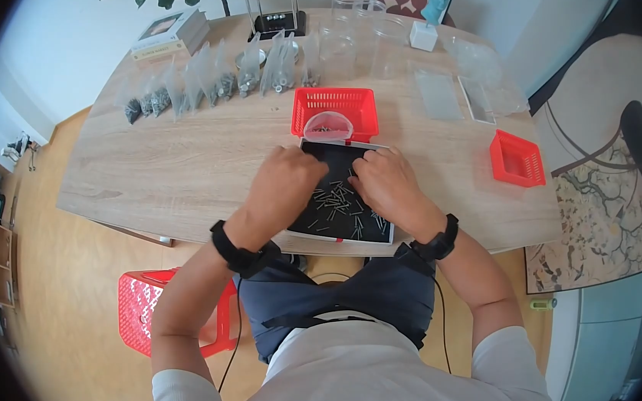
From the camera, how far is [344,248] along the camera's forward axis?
0.392m

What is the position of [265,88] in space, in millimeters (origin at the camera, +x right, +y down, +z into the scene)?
(-129, -251, 482)

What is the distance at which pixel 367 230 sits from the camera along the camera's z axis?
39.6cm

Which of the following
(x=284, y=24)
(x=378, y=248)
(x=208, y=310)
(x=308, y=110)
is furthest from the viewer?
(x=284, y=24)

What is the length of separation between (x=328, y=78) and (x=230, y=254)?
45.3cm

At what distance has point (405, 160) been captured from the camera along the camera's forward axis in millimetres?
346

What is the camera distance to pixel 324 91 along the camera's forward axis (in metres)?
0.436

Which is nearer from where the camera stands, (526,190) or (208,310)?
(208,310)

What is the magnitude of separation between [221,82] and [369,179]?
417 millimetres

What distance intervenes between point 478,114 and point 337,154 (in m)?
0.390

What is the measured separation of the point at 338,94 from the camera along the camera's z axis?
44.0 centimetres

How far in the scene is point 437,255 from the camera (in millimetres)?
308

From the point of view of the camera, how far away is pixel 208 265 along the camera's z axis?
261mm

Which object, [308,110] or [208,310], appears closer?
[208,310]

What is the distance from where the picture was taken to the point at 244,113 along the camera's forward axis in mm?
480

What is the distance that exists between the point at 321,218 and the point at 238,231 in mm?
164

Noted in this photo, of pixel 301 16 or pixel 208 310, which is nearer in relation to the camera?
pixel 208 310

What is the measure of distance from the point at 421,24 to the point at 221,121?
0.599 meters

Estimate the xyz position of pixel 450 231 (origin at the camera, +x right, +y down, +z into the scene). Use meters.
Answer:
(0.182, 0.045, 0.295)

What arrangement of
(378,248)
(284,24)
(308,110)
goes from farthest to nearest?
(284,24)
(308,110)
(378,248)

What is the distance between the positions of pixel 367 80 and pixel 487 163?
1.127 feet

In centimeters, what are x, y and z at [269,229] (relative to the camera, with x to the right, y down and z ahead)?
(-6.4, 3.6, 28.7)

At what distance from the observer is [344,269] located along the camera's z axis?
1118 mm
